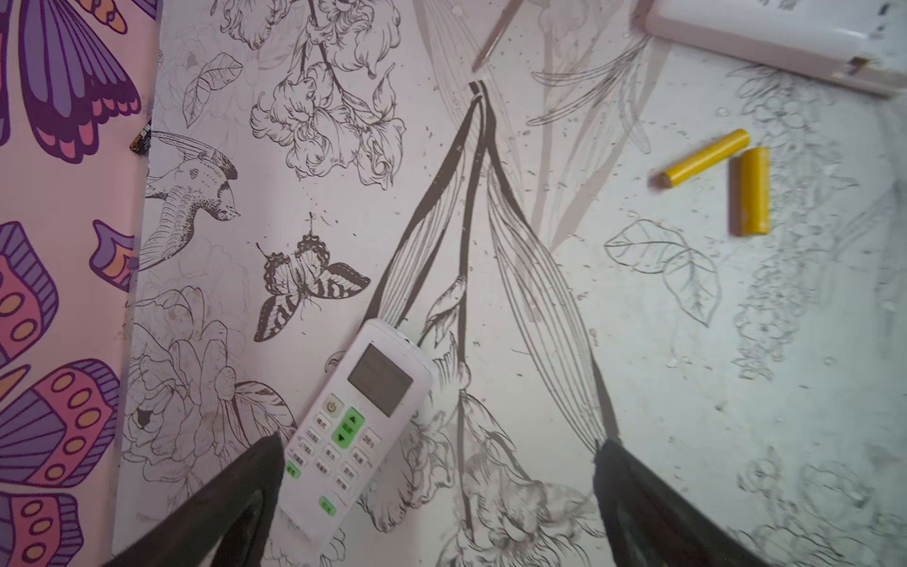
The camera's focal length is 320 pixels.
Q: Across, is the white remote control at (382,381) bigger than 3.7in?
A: no
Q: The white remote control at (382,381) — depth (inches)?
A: 7.7in
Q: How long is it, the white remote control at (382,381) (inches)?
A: 5.1in
